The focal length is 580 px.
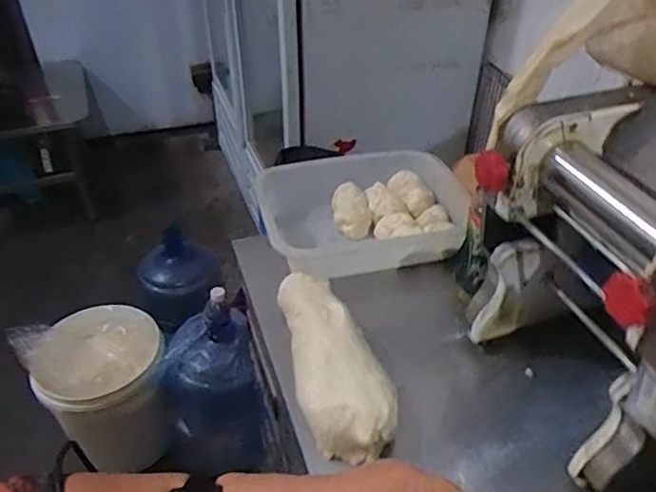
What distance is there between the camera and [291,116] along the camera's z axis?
1651mm

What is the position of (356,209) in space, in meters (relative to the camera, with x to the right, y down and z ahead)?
(0.049, -0.064, 1.007)

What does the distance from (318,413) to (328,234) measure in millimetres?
418

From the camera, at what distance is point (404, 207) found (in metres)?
1.050

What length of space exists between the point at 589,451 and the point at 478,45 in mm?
1295

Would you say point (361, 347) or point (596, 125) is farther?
point (361, 347)

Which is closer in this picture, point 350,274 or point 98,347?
point 350,274

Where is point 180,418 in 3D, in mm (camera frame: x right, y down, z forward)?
(-336, 392, 1318)

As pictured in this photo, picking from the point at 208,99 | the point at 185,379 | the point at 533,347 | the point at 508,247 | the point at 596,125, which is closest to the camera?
the point at 596,125

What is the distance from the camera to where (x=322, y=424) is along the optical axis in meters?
0.695

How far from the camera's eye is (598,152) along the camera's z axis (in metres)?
0.642

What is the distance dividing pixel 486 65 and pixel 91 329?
1.283 m

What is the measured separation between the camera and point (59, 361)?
130.1 centimetres

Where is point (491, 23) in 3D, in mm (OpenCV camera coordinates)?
(448, -612, 1591)

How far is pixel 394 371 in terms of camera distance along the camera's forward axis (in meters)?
0.891

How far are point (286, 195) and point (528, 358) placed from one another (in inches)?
19.90

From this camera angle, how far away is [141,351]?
53.37 inches

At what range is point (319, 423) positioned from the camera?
696 millimetres

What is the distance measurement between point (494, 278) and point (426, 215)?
27.7 cm

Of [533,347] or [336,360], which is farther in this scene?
[533,347]

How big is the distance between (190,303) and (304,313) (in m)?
0.873

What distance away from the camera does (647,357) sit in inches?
19.60

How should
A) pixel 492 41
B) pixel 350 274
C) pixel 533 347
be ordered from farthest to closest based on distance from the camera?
pixel 492 41
pixel 350 274
pixel 533 347
